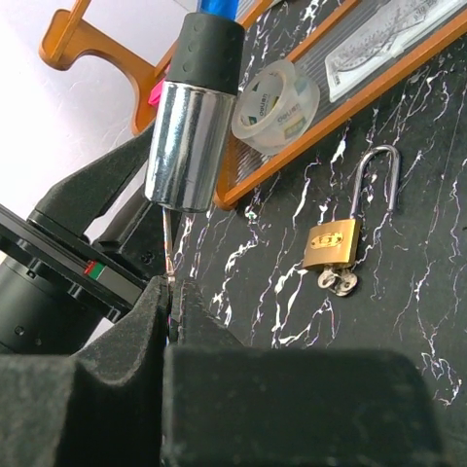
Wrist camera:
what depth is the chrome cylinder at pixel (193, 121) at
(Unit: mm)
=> 133 mm.
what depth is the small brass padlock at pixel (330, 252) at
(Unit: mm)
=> 405 mm.
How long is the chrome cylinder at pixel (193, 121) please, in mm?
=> 39 mm.
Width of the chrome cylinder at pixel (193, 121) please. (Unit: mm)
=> 24 mm.
